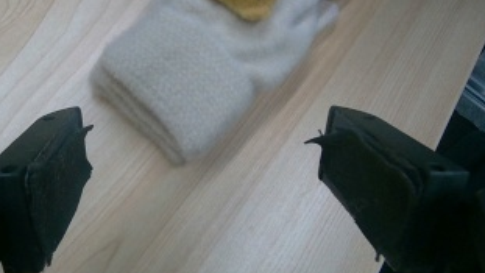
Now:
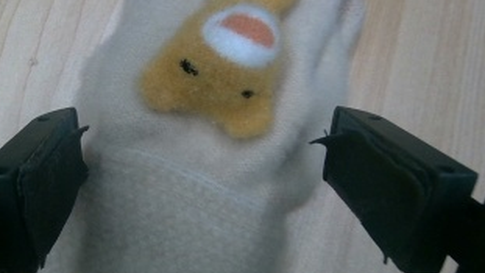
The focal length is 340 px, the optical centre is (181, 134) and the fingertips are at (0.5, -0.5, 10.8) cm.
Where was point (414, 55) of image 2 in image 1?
[362, 54]
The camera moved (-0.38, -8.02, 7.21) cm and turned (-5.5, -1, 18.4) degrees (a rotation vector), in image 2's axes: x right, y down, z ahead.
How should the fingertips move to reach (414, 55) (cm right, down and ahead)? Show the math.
Same point in image 1: (362, 54)
Lens distortion: small
Without the rotation = (362, 54) rotated by (5.5, 1, -18.4) degrees = (335, -39)
Shift in y = -39 - 55 = -94 px
Pixels from centre = -39 - 134 = -173 px
Depth = (focal length * move down - pixels from centre * move ahead) / shift = (340 * (-8.02) - (-173) * 7.21) / (-94) = (-2726.8 - (-1247.33)) / (-94) = -1479.47 / (-94) = 15.7 cm
Right of the camera ~ 10.9 cm
Down from the camera ~ -3.7 cm
Offset = (right, down, depth) - fingertips = (10.9, -3.7, 15.7) - (0.5, -0.5, 10.8) = (10.4, -3.2, 4.9) cm
Between the fingers? no
